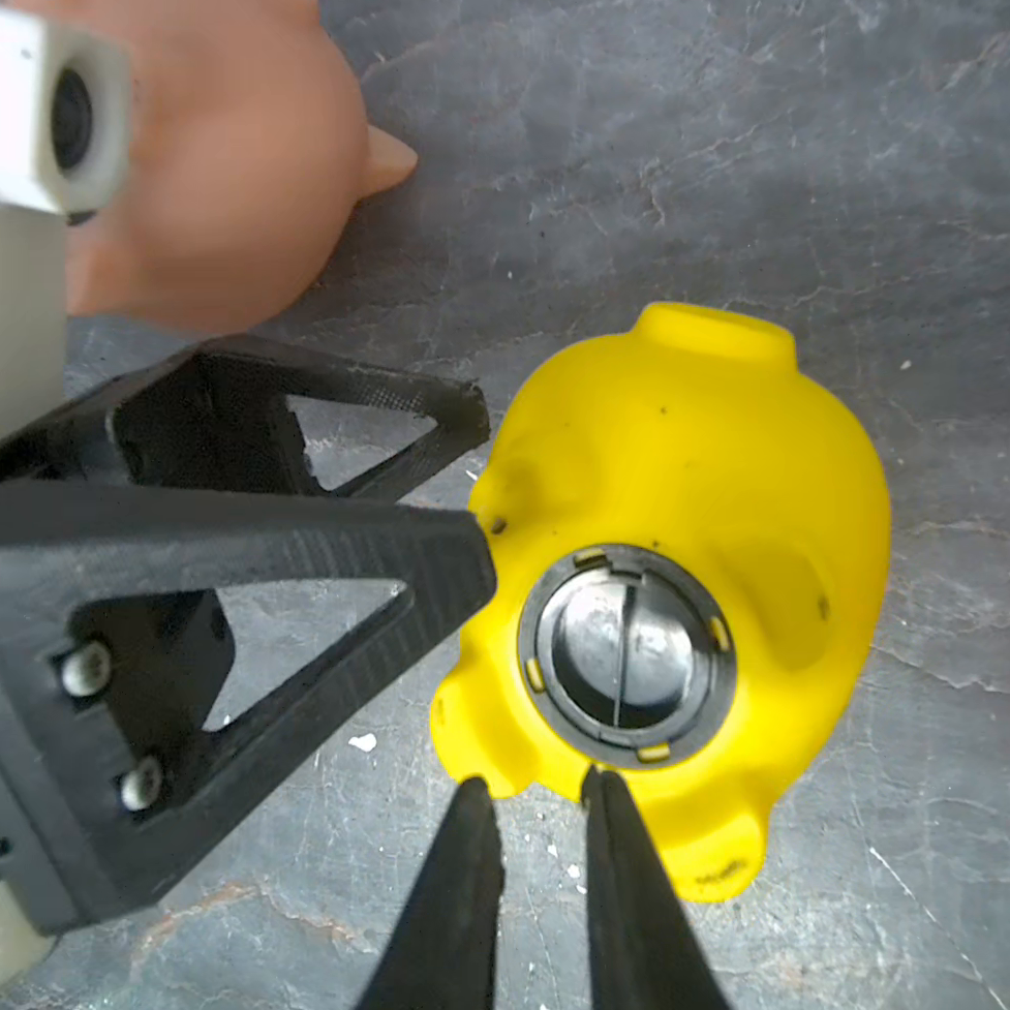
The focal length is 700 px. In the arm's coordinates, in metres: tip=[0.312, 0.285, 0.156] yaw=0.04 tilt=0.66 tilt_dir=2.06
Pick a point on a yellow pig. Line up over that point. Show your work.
Yellow pig: at (684, 547)
Going straight down, the gripper lands at: (625, 698)
Error right in the picture ~ 0.014 m
Error up in the picture ~ 0.030 m
Picture right, in the arm's axes = (cos(yaw), sin(yaw)) = (cos(0.04), sin(0.04)) = (0.999, 0.040)
Picture up, in the arm's axes = (-sin(yaw), cos(yaw)) = (-0.040, 0.999)
Move = error right * picture right + error up * picture up = 0.014 * (0.999, 0.040) + 0.030 * (-0.040, 0.999) = (0.013, 0.031) m
New position = tip + move = (0.312, 0.285) + (0.013, 0.031) = (0.325, 0.316) m
Distance to move = sqrt(0.013**2 + 0.031**2) = 0.034 m
Already lined up (within 0.02 m)? 0.034 >= 0.02, so no
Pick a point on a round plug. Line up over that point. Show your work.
Round plug: at (624, 648)
Going straight down, the gripper lands at: (625, 698)
Error right in the picture ~ 0.000 m
Error up in the picture ~ 0.010 m
Picture right, in the arm's axes = (cos(yaw), sin(yaw)) = (cos(0.04), sin(0.04)) = (0.999, 0.040)
Picture up, in the arm's axes = (-sin(yaw), cos(yaw)) = (-0.040, 0.999)
Move = error right * picture right + error up * picture up = 0.000 * (0.999, 0.040) + 0.010 * (-0.040, 0.999) = (0.000, 0.010) m
New position = tip + move = (0.312, 0.285) + (0.000, 0.010) = (0.312, 0.295) m
Distance to move = sqrt(0.000**2 + 0.010**2) = 0.010 m
Already lined up (within 0.02 m)? 0.010 < 0.02, so yes
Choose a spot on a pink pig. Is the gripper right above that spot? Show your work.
Pink pig: at (232, 139)
Going straight down, the gripper lands at: (625, 698)
Error right in the picture ~ -0.112 m
Error up in the picture ~ 0.134 m
Picture right, in the arm's axes = (cos(yaw), sin(yaw)) = (cos(0.04), sin(0.04)) = (0.999, 0.040)
Picture up, in the arm's axes = (-sin(yaw), cos(yaw)) = (-0.040, 0.999)
Move = error right * picture right + error up * picture up = -0.112 * (0.999, 0.040) + 0.134 * (-0.040, 0.999) = (-0.117, 0.129) m
New position = tip + move = (0.312, 0.285) + (-0.117, 0.129) = (0.195, 0.414) m
Distance to move = sqrt((-0.117)**2 + 0.129**2) = 0.174 m
Lined up (within 0.02 m)? 0.174 >= 0.02, so no
